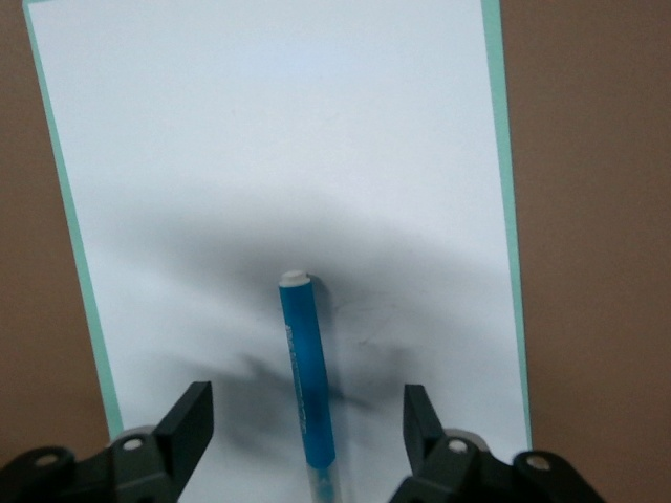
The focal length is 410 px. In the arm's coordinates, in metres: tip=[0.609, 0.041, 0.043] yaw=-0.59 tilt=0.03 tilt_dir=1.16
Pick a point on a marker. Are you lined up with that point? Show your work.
Marker: pixel (310, 383)
Spot straight below the gripper: (315, 371)
Gap right in the picture ~ -0.002 m
Gap up in the picture ~ -0.006 m
Picture right, in the arm's axes = (cos(yaw), sin(yaw)) = (cos(-0.59), sin(-0.59)) = (0.831, -0.556)
Picture up, in the arm's axes = (-sin(yaw), cos(yaw)) = (0.556, 0.831)
Move = gap right * picture right + gap up * picture up = -0.002 * (0.831, -0.556) + (-0.006) * (0.556, 0.831) = (-0.005, -0.004) m
New position = tip + move = (0.609, 0.041) + (-0.005, -0.004) = (0.604, 0.037) m
Length of the move = sqrt((-0.005)**2 + (-0.004)**2) = 0.006 m
Lined up (within 0.02 m)? 0.006 < 0.02, so yes
